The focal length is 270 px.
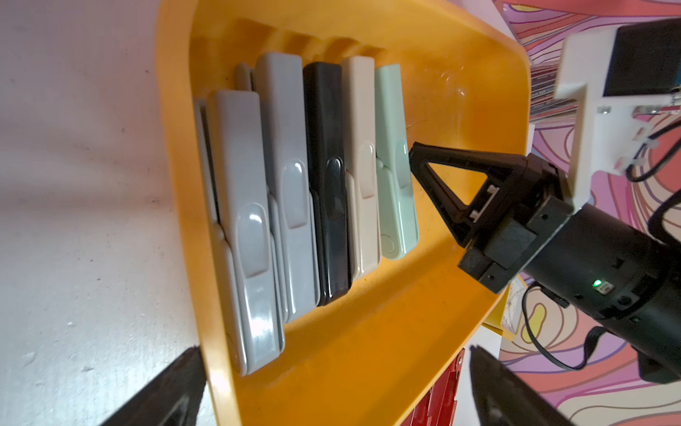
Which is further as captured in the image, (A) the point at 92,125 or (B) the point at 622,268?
(B) the point at 622,268

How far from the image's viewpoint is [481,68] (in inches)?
11.16

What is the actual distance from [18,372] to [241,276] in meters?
0.092

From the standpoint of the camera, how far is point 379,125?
0.627 ft

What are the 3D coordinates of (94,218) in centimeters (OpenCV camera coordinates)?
(-10.8, 0.2, 11.6)

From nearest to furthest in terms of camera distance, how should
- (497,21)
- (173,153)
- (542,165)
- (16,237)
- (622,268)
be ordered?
(173,153), (16,237), (622,268), (542,165), (497,21)

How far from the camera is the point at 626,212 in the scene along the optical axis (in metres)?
0.533

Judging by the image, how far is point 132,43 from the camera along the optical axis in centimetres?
11.6

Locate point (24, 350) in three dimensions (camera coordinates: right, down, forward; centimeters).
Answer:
(-12.9, 5.2, 10.7)

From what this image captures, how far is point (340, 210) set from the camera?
0.170 m

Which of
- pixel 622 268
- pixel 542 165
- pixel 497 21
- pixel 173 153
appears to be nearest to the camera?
pixel 173 153

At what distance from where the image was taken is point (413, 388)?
0.210m

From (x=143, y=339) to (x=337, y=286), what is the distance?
4.25 inches

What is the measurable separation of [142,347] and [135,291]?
2.9 centimetres

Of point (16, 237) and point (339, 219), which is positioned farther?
point (339, 219)

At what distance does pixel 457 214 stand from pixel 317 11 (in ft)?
0.543

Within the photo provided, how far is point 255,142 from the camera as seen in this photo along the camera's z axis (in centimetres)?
12.3

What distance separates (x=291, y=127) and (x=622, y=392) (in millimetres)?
768

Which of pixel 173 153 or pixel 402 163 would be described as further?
pixel 402 163

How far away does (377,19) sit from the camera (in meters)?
0.147

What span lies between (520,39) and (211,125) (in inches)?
23.72

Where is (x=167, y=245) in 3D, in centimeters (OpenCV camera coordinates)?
(-8.9, 1.5, 13.7)

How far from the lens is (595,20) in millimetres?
439
